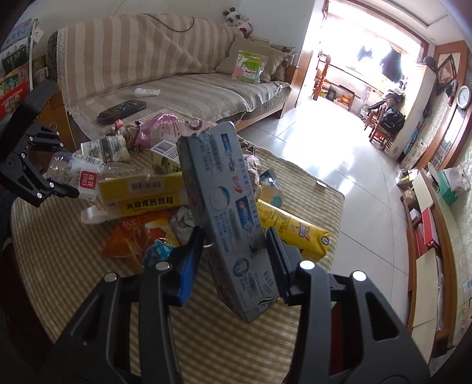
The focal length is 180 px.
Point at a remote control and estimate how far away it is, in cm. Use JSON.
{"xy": [122, 110], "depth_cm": 51.1}
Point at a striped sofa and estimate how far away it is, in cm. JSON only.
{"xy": [177, 88], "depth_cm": 83.1}
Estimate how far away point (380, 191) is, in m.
1.237
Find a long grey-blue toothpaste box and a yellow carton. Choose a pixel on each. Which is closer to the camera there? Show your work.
Long grey-blue toothpaste box: at (227, 206), depth ≈ 10.2 cm
Yellow carton: at (295, 230), depth ≈ 19.4 cm
Comparison: 10.2 < 19.4
Answer: long grey-blue toothpaste box
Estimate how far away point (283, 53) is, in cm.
122.0
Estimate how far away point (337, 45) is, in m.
2.529
